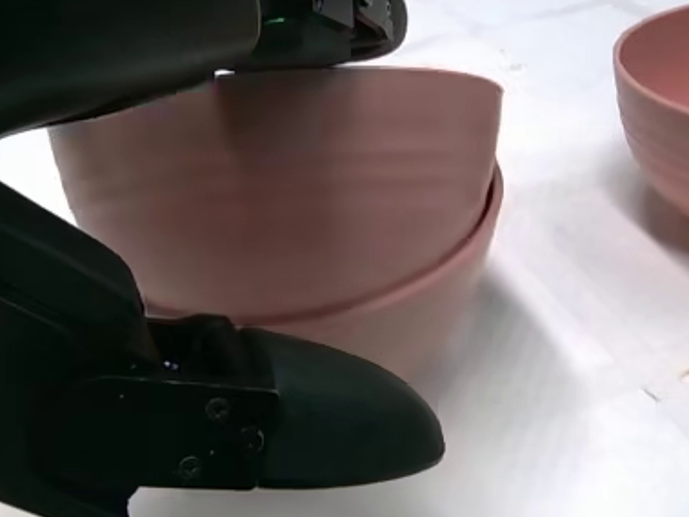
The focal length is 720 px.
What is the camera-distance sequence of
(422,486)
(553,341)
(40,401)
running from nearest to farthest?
1. (40,401)
2. (422,486)
3. (553,341)

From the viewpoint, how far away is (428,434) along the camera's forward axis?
0.12 m

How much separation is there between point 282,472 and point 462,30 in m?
0.42

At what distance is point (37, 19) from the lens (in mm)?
62

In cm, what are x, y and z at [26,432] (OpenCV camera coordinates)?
(-4.0, 2.2, 8.7)

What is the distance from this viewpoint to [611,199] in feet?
0.96

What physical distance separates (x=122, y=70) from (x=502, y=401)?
0.17 meters

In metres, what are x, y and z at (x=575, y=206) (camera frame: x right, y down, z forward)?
(0.090, -0.021, 0.292)

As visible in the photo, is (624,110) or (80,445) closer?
(80,445)

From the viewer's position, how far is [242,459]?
0.10 meters

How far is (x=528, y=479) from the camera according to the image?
0.19 meters

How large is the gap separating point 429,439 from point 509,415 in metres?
0.10

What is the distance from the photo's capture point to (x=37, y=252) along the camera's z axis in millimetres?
90

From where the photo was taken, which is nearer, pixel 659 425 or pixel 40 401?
pixel 40 401

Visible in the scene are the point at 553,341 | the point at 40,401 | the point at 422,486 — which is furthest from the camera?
the point at 553,341

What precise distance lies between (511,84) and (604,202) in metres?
0.12

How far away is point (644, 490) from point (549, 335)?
59 mm

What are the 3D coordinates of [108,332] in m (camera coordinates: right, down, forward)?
(-0.032, 0.010, 0.095)

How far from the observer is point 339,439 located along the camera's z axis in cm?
10.4

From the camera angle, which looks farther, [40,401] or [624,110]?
[624,110]

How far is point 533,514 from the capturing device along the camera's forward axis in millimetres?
183

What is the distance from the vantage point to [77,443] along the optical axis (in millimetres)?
90
